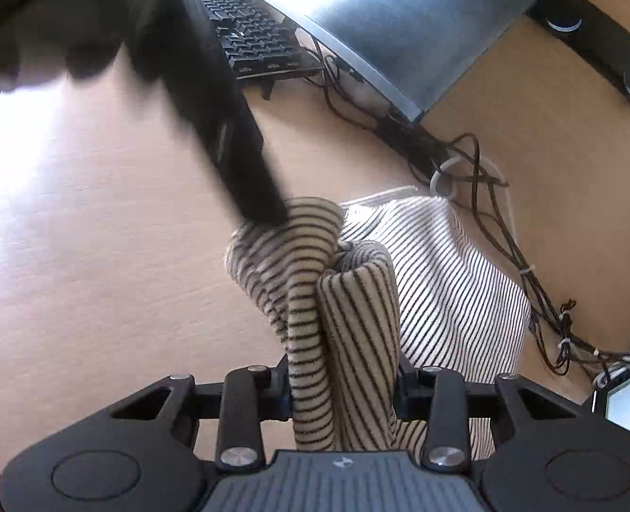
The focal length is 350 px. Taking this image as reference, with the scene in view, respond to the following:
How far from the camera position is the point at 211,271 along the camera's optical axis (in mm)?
198

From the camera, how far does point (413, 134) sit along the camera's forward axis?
1.525 feet

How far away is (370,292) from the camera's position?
0.097 meters

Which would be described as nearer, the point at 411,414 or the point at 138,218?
the point at 411,414

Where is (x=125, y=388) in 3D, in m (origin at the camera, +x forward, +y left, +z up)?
(0.134, 0.086, -0.057)

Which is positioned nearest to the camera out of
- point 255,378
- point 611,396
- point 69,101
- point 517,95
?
point 255,378

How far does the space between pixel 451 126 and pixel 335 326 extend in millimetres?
483

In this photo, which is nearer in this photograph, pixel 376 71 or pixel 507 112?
pixel 376 71

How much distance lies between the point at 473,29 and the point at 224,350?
0.328 metres

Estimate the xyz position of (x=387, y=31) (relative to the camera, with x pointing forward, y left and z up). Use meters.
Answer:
(0.311, -0.070, 0.236)

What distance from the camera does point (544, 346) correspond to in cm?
34.9

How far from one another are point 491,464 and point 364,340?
5.4 cm

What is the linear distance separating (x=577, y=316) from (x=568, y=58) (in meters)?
0.365

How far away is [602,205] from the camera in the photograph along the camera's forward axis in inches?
13.59

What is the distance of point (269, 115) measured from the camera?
1.197 ft

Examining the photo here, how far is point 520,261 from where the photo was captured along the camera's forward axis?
0.414m

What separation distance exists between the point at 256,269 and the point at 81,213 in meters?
0.146

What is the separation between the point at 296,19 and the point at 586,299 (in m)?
0.543

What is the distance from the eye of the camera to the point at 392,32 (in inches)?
12.09

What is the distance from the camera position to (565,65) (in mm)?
340

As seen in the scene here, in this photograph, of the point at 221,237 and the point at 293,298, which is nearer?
the point at 293,298

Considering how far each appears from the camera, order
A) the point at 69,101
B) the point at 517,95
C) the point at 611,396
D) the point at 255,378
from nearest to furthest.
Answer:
the point at 255,378, the point at 69,101, the point at 611,396, the point at 517,95

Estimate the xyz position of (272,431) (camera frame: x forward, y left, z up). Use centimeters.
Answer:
(15.5, 2.2, -8.4)
